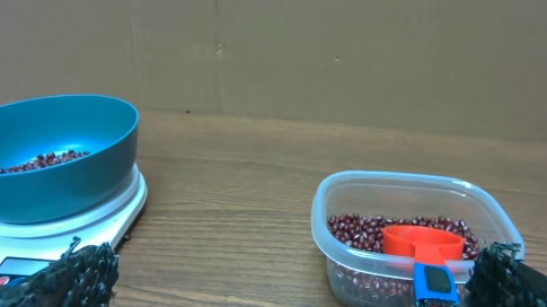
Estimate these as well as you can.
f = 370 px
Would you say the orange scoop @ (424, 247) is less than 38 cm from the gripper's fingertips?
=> yes
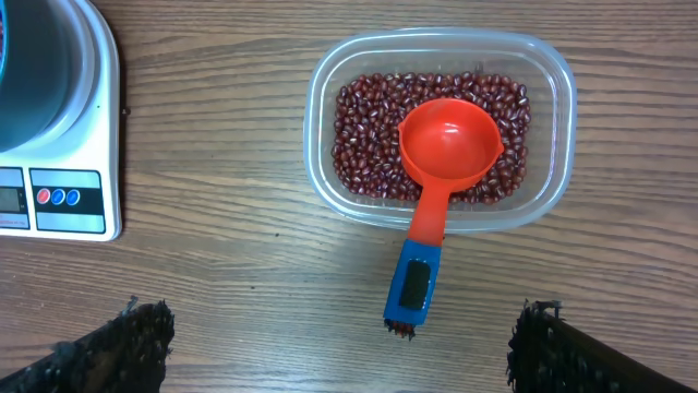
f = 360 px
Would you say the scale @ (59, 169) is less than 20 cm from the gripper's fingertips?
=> no
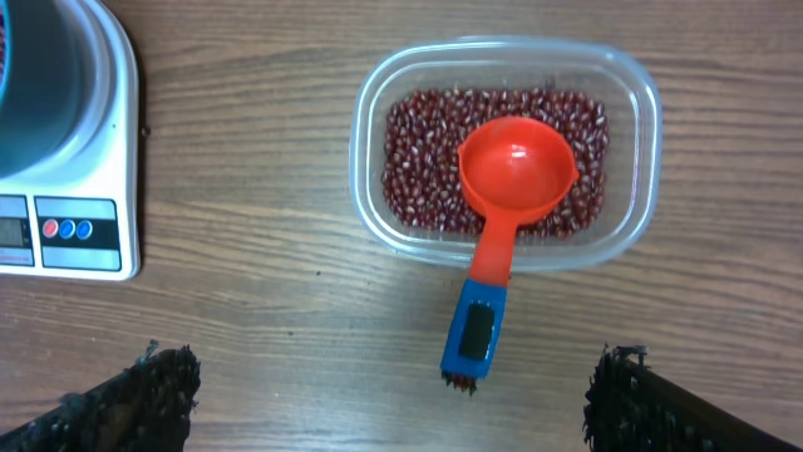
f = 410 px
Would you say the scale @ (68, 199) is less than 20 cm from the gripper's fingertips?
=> no
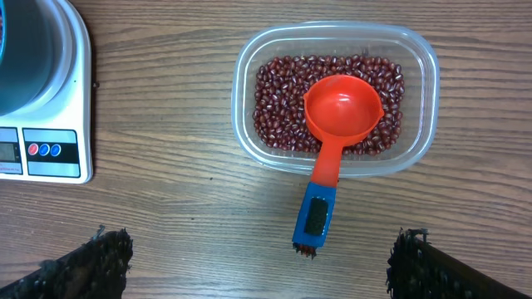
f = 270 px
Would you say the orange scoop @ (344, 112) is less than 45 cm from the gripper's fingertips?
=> yes
